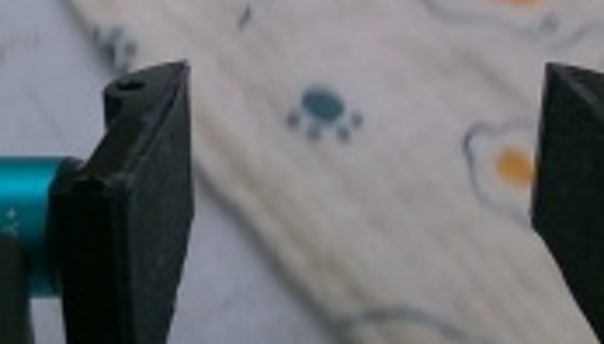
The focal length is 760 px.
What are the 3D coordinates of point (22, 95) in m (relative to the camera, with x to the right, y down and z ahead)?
(-0.067, -0.018, 0.179)

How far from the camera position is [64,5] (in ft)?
0.65

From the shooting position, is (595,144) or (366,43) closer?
(595,144)

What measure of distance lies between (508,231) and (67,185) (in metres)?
0.12

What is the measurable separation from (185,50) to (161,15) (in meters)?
0.01

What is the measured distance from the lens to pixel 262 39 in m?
0.20

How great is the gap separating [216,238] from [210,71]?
48 millimetres

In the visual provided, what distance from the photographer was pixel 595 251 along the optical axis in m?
0.09

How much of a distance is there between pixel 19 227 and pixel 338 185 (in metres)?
0.10

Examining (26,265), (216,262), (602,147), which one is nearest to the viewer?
(26,265)

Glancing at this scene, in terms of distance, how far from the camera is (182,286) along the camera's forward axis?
15.5 centimetres

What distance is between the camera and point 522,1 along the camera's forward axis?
0.22 m

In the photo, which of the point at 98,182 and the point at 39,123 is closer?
the point at 98,182

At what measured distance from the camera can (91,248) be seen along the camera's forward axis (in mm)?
73

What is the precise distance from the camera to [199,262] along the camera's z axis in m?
0.16

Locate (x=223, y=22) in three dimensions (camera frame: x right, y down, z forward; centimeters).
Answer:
(-2.1, -4.1, 20.2)

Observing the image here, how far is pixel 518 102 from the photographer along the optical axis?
0.20 meters

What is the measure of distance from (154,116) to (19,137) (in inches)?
3.74

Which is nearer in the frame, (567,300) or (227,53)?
(567,300)

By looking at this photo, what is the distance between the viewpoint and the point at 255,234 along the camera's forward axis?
0.539 ft

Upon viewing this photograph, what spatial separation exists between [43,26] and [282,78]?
6.4cm

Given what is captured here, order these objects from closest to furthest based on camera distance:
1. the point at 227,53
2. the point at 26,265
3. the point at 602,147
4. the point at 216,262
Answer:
the point at 26,265, the point at 602,147, the point at 216,262, the point at 227,53

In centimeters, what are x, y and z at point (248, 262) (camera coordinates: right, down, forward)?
(-1.1, 1.8, 16.0)
